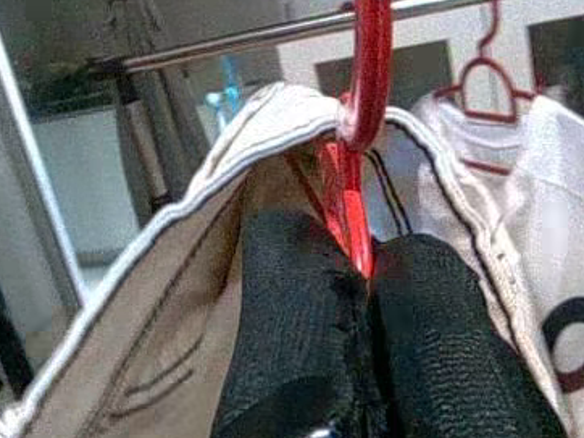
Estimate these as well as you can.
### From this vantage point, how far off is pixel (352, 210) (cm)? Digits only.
9.7

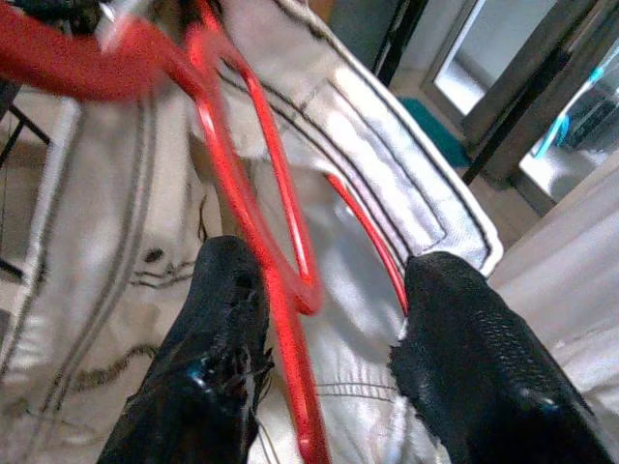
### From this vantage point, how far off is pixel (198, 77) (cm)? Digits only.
7.8

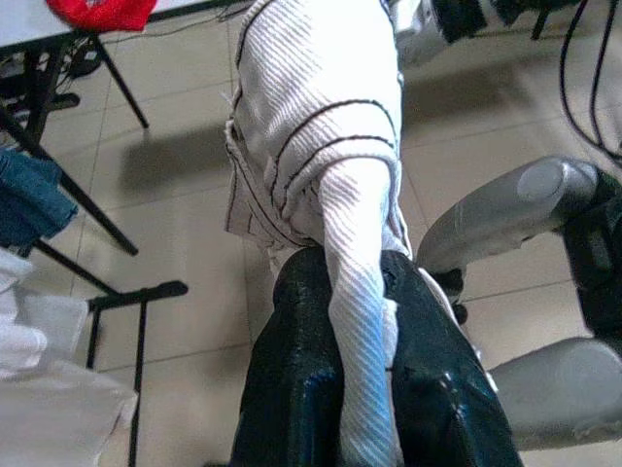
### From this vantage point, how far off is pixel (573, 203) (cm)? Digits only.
46.7

